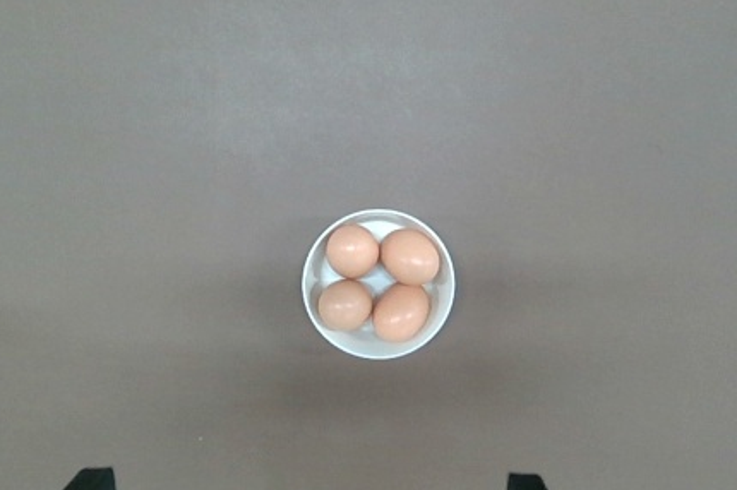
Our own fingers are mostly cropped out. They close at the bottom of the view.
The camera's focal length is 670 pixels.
* **the bowl seen at 381,221 vertical alignment error from the tool axis, hand camera:** Up: 3.5 cm
* **sideways offset of the bowl seen at 381,221 from fingertips:** Right: 3.1 cm
* **end effector tip to the brown egg seen at 400,316 distance:** 36.0 cm
* **the bowl seen at 381,221 ahead of fingertips along the gripper's pointing direction:** 39.0 cm
